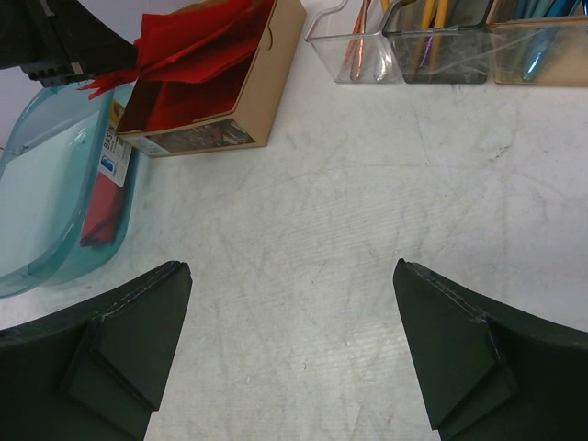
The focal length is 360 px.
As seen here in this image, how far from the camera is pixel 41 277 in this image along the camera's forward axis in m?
0.395

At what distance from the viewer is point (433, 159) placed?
0.998ft

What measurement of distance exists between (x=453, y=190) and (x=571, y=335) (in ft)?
0.752

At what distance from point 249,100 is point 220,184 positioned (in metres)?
0.101

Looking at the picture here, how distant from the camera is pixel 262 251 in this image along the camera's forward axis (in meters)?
0.353

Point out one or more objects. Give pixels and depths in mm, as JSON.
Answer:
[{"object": "raised napkin", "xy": [197, 41], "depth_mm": 376}, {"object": "box", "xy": [250, 96], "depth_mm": 378}, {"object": "teal plastic tub", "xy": [41, 193], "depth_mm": 647}]

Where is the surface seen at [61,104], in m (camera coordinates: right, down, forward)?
(-0.397, -0.198, 0.615)

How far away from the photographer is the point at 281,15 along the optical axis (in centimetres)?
42.0

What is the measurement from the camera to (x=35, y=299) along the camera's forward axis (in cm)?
51.9

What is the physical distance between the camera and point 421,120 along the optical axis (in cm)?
32.5

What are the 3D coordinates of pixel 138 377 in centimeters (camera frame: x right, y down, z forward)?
(-4.4, 4.5, 10.2)

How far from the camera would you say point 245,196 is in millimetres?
394

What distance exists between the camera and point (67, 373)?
7.1 cm

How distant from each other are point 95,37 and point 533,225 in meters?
0.391

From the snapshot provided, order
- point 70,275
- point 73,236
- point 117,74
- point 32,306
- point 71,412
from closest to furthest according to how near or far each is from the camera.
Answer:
point 71,412
point 117,74
point 73,236
point 70,275
point 32,306

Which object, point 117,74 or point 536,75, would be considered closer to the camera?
point 536,75

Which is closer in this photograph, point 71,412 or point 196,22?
point 71,412

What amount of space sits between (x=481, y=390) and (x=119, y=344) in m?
0.089
